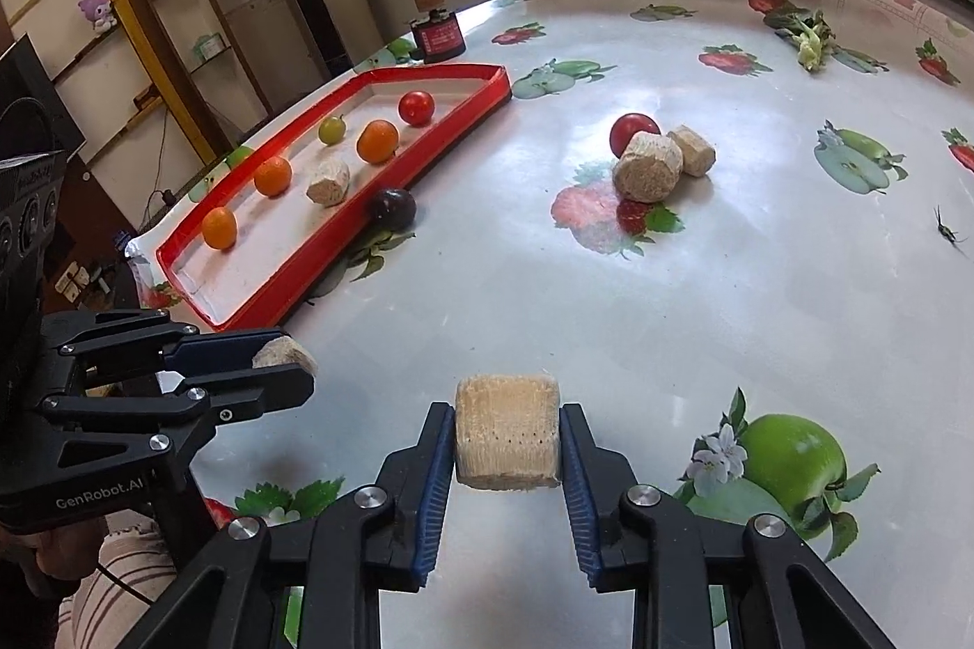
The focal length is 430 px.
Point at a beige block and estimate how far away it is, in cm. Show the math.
Position in the image: (506, 430)
Opposite edges: (507, 374), (507, 491)
Size in pixels = 491 − 374 = 117 px
True size ≈ 3.2 cm
Distance = focal length × true size / size in pixels = 430 × 3.2 / 117 = 11.8 cm
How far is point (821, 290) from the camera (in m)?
0.165
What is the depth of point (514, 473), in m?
0.103
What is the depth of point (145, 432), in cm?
9.7
